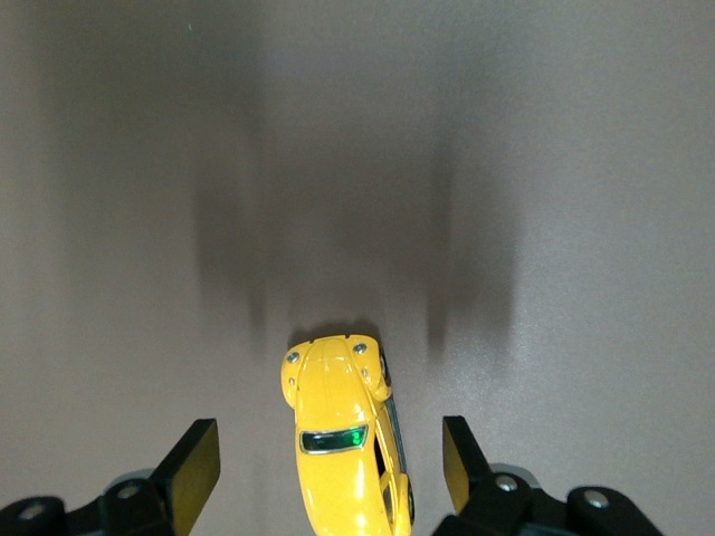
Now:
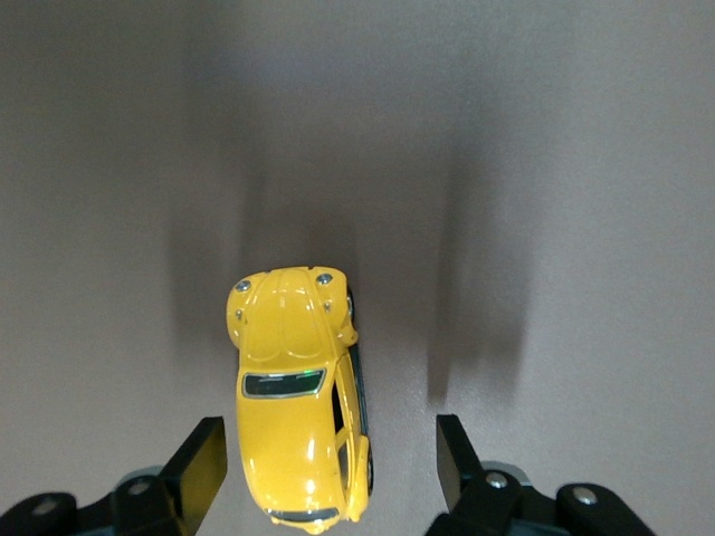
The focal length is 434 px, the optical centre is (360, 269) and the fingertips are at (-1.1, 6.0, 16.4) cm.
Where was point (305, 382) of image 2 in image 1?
[351, 438]
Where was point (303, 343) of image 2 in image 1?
[347, 405]
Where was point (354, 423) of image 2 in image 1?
[394, 466]
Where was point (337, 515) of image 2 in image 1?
out of view
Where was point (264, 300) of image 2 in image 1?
[311, 369]
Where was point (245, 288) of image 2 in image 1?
[295, 359]
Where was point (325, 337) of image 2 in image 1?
[365, 399]
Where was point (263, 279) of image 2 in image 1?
[308, 350]
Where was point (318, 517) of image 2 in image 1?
out of view
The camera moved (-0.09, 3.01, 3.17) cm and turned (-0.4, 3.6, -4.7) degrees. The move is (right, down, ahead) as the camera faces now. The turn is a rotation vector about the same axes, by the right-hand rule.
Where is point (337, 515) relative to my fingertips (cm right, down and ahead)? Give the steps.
In image 1: out of view, so can't triangulate
Depth by eye ≈ 14.8 cm
Right of the camera = (x − centre x) × depth / focal length = (337 − 360) × 14.8 / 434 = -0.8 cm
Down from the camera = (y − centre y) × depth / focal length = (515 − 269) × 14.8 / 434 = 8.4 cm
From the fingertips = (right, down, depth) − fingertips = (-0.8, 8.4, 14.8) − (-1.1, 6.0, 16.4) = (0.3, 2.4, -1.6) cm
Between the fingers? no
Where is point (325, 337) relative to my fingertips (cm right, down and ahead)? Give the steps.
In image 1: (365, 399)
Lens distortion: small
Without the rotation = (365, 399) rotated by (0.4, -3.6, 4.7) degrees = (327, 395)
Parallax in y = 395 − 337 = 58 px
Pixels from centre = 395 − 269 = 126 px
Depth = (focal length × move down − pixels from centre × move ahead) / parallax = (434 × 3.01 − 126 × 3.17) / 58 = (1306.34 − 399.42) / 58 = 906.92 / 58 = 15.6 cm
Right of the camera = (x − centre x) × depth / focal length = (325 − 360) × 15.6 / 434 = -1.3 cm
Down from the camera = (y − centre y) × depth / focal length = (337 − 269) × 15.6 / 434 = 2.4 cm
From the fingertips = (right, down, depth) − fingertips = (-1.3, 2.4, 15.6) − (-1.1, 6.0, 16.4) = (-0.2, -3.6, -0.8) cm
Between the fingers? no
